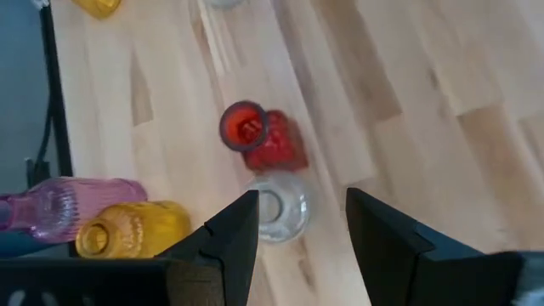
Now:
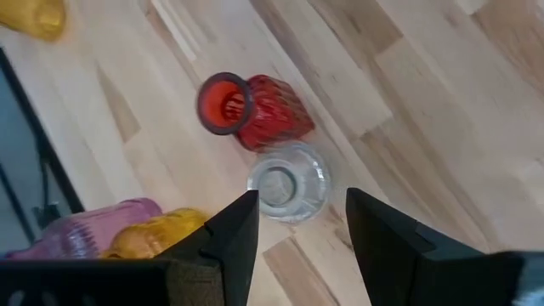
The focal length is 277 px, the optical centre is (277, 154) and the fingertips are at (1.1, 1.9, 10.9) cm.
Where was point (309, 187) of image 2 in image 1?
[291, 216]
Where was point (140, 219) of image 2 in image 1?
[128, 200]
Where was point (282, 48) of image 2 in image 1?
[300, 91]
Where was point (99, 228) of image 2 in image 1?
[89, 197]
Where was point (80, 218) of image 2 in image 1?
[74, 182]
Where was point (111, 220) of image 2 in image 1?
[101, 193]
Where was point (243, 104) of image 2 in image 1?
[256, 129]
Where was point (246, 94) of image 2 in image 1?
[264, 125]
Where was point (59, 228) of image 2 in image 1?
[53, 186]
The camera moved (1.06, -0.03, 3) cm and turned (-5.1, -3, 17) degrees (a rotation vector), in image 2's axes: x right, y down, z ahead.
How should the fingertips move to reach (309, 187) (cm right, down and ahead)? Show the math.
Match in image 1: (291, 216)
Lens distortion: small
Without the rotation = (291, 216) rotated by (5.1, 3, -17) degrees = (319, 182)
Disparity in x = 319 - 309 = 10 px
Pixels from centre = 319 - 277 = 42 px
Depth = (focal length * move right - pixels from centre * move ahead) / disparity = (277 * 1.06 - 42 * 3) / 10 = (293.62 - 126) / 10 = 167.62 / 10 = 16.8 cm
Right of the camera = (x - centre x) * depth / focal length = (309 - 277) * 16.8 / 277 = 1.9 cm
Down from the camera = (y - centre y) * depth / focal length = (187 - 154) * 16.8 / 277 = 2.0 cm
From the fingertips = (right, down, depth) - fingertips = (1.9, 2.0, 16.8) - (1.1, 1.9, 10.9) = (0.8, 0.1, 5.9) cm
Between the fingers? no
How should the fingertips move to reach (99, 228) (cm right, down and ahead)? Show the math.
Match in image 1: (89, 197)
Lens distortion: small
Without the rotation = (89, 197) rotated by (5.1, 3, -17) degrees = (128, 220)
Disparity in x = 128 - 99 = 29 px
Pixels from centre = 128 - 277 = -149 px
Depth = (focal length * move right - pixels from centre * move ahead) / disparity = (277 * 1.06 - (-149) * 3) / 29 = (293.62 - (-447)) / 29 = 740.62 / 29 = 25.5 cm
Right of the camera ~ -16.6 cm
Down from the camera ~ 7.0 cm
From the fingertips = (right, down, depth) - fingertips = (-16.6, 7.0, 25.5) - (1.1, 1.9, 10.9) = (-17.7, 5.1, 14.6) cm
Between the fingers? no
